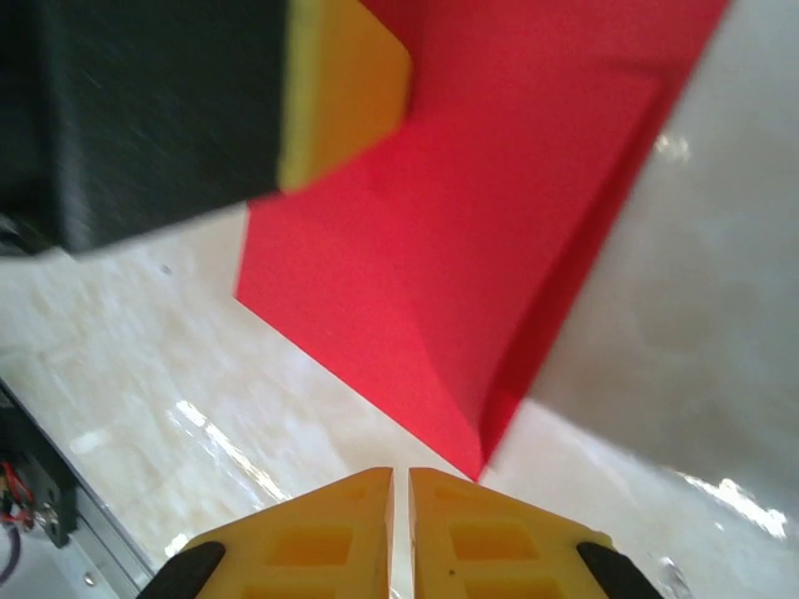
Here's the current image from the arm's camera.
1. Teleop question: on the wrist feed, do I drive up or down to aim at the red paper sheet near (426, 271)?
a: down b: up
b: up
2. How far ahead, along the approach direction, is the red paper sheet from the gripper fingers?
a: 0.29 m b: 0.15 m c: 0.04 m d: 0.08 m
c: 0.04 m
